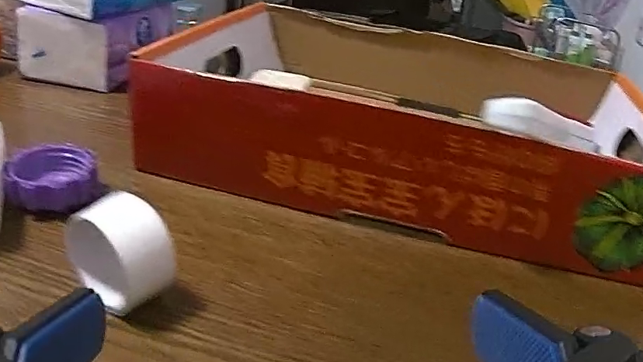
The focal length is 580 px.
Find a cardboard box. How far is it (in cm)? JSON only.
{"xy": [390, 149], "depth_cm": 28.6}
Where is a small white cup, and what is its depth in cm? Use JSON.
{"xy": [118, 244], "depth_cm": 20.7}
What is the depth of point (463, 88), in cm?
48.2
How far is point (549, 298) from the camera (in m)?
0.261
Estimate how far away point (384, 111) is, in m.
0.278
